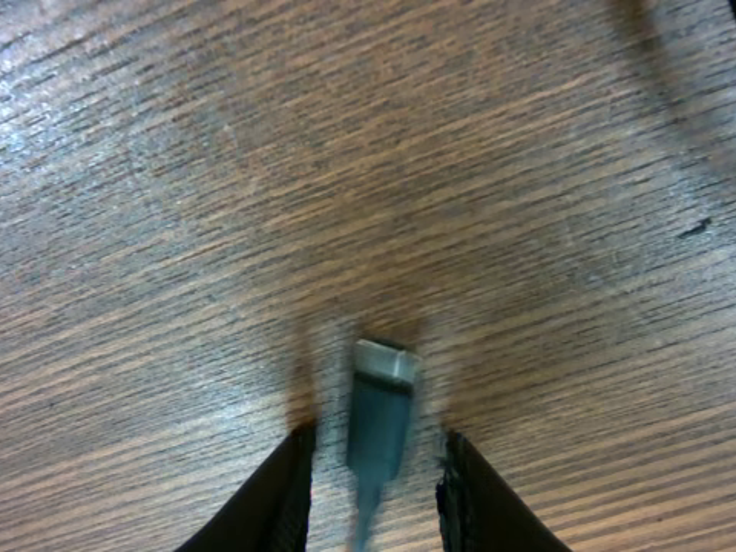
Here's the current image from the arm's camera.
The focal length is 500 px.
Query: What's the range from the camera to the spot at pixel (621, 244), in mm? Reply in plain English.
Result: The spot at pixel (621, 244) is at a depth of 76 mm.
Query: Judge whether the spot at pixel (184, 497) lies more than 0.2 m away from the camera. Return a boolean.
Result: False
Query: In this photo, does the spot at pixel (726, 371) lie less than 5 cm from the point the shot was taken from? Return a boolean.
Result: False
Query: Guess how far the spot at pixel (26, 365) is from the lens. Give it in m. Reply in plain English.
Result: In camera coordinates, the spot at pixel (26, 365) has a depth of 0.086 m.
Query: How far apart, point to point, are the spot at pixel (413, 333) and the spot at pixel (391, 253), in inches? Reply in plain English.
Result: The distance from the spot at pixel (413, 333) to the spot at pixel (391, 253) is 0.6 in.
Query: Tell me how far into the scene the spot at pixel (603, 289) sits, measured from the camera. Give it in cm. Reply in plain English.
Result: The spot at pixel (603, 289) appears at a camera distance of 8.0 cm.
